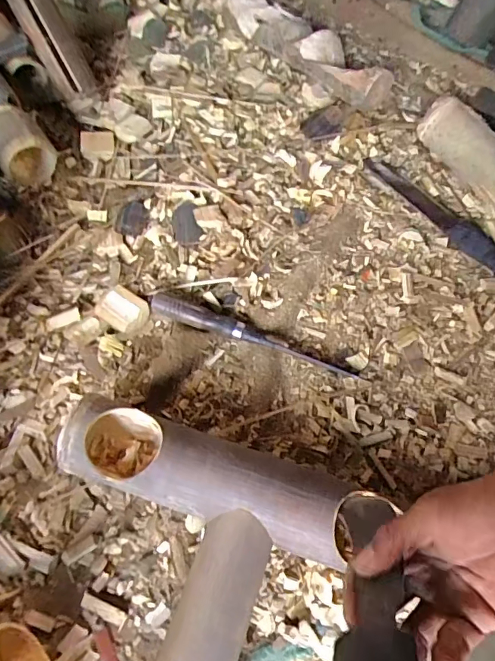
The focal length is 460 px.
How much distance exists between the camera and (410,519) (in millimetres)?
304

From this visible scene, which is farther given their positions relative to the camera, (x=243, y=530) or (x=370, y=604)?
(x=243, y=530)

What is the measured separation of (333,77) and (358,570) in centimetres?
63.0

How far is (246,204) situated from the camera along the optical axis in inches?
23.18

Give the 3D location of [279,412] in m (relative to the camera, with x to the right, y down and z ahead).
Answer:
(0.034, 0.086, 0.484)

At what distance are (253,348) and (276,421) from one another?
0.290ft

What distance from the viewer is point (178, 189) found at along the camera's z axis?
0.60 meters

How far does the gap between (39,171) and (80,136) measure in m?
0.08

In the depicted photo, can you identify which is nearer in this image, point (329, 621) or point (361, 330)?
point (329, 621)

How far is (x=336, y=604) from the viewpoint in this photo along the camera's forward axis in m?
0.40

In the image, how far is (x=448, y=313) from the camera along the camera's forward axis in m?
0.55

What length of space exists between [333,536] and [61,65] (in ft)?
2.18

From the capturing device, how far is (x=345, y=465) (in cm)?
46.5

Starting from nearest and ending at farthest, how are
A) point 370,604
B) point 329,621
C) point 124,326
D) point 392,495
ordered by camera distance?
point 370,604
point 329,621
point 392,495
point 124,326

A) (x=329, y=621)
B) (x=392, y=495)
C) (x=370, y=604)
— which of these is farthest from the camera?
(x=392, y=495)

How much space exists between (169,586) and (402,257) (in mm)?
453

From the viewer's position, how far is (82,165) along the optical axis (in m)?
0.63

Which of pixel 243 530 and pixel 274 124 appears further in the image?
pixel 274 124

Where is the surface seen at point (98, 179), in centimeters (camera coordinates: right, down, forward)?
(-19.9, -20.1, 61.7)

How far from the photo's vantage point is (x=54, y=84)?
25.19 inches

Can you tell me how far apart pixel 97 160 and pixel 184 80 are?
191 millimetres

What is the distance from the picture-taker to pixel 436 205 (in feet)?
2.01

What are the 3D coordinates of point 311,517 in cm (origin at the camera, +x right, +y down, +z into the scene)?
(5.4, 15.6, 38.1)
